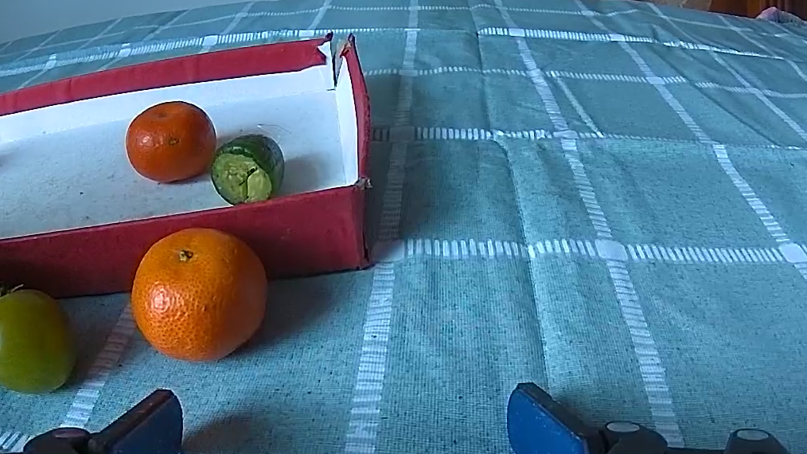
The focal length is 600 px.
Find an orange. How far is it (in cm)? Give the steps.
Pixel: (199, 295)
Edges: (131, 294), (266, 294)
Span in the image = 266 − 131 = 135 px
True span ≈ 4.2 cm
Depth = focal length × true span / span in the image = 600 × 4.2 / 135 = 18.7 cm
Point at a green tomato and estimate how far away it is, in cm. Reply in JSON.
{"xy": [26, 349], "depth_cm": 16.6}
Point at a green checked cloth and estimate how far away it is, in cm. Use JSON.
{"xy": [632, 209], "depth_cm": 24.1}
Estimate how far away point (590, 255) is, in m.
0.216
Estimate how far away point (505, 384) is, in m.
0.170
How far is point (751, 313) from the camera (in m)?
0.180
